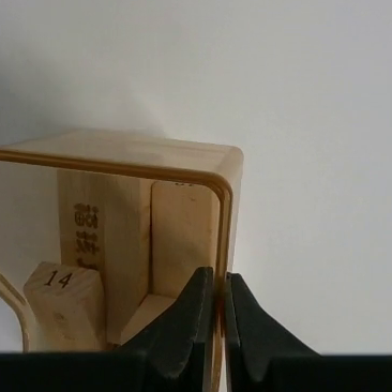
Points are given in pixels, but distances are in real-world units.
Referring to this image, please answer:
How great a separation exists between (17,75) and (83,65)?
0.03 meters

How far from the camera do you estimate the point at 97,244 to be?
0.17m

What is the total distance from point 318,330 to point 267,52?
19.4 centimetres

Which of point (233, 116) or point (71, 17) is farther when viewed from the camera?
point (233, 116)

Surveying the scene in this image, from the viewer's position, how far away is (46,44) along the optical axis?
0.714 feet

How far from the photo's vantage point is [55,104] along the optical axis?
8.72 inches

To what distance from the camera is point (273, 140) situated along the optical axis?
26.7 centimetres

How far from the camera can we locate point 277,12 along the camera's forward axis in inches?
10.21

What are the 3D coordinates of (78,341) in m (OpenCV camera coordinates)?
(-0.044, 0.054, 0.157)

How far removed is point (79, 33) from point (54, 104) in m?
0.04

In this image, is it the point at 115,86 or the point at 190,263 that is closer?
the point at 190,263

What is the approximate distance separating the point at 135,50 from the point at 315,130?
125mm

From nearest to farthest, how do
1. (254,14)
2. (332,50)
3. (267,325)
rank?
(267,325), (254,14), (332,50)

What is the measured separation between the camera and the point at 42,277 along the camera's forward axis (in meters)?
0.16

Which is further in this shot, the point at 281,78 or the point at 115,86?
the point at 281,78

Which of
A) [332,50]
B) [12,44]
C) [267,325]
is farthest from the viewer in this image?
[332,50]

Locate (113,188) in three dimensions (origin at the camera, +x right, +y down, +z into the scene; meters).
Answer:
(-0.031, -0.003, 0.161)

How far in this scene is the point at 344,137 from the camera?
0.29 m

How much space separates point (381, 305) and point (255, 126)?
17.5cm

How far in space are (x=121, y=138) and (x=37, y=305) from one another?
0.09 metres

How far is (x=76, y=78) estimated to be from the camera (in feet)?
0.73

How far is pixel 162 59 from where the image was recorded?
0.24 m

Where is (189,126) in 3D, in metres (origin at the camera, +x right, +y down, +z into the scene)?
(-0.004, -0.040, 0.247)
